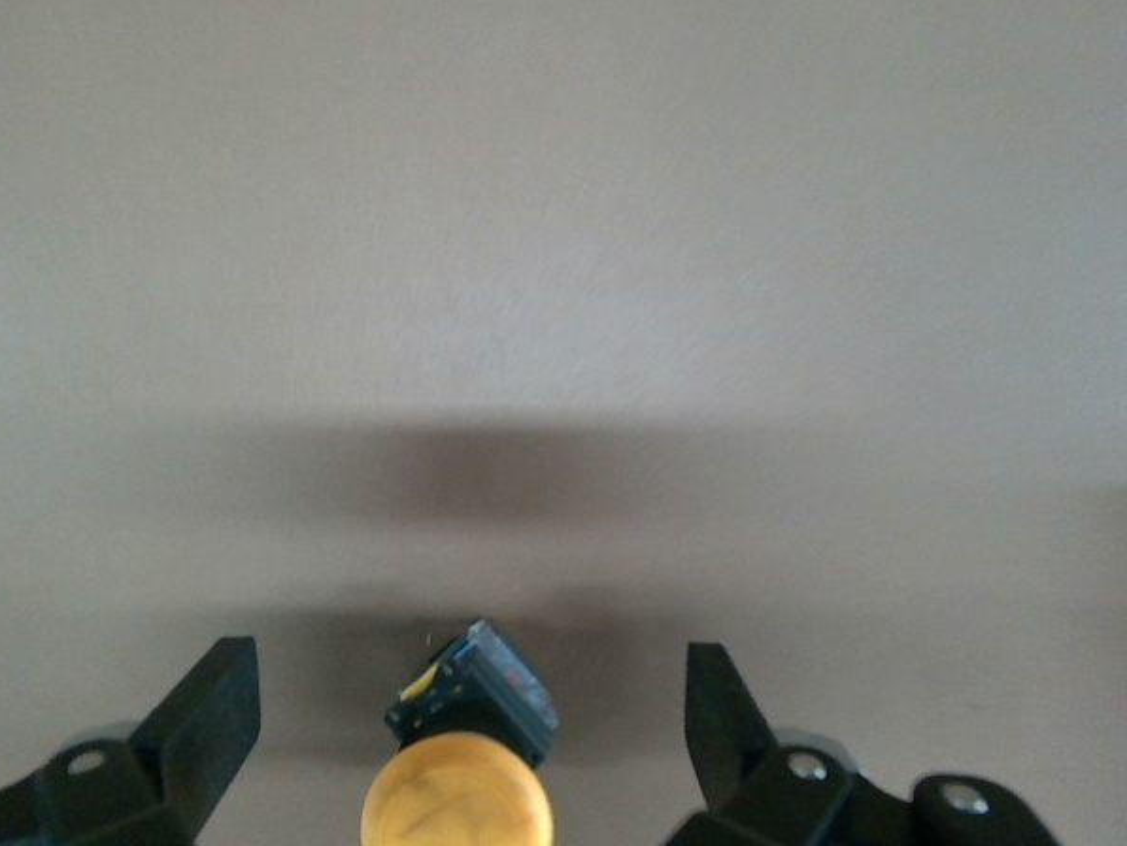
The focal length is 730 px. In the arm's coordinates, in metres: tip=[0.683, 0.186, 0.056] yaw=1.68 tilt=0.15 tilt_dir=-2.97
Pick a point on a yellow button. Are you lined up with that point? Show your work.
Yellow button: at (469, 786)
Spot straight below the gripper: (492, 598)
Gap right in the picture ~ 0.000 m
Gap up in the picture ~ -0.017 m
Picture right, in the arm's axes = (cos(yaw), sin(yaw)) = (cos(1.68), sin(1.68)) = (-0.109, 0.994)
Picture up, in the arm's axes = (-sin(yaw), cos(yaw)) = (-0.994, -0.109)
Move = gap right * picture right + gap up * picture up = 0.000 * (-0.109, 0.994) + (-0.017) * (-0.994, -0.109) = (0.017, 0.002) m
Goal = tip + move = (0.683, 0.186) + (0.017, 0.002) = (0.700, 0.188) m
Distance to move = sqrt(0.017**2 + 0.002**2) = 0.017 m
Lined up (within 0.02 m)? 0.017 < 0.02, so yes
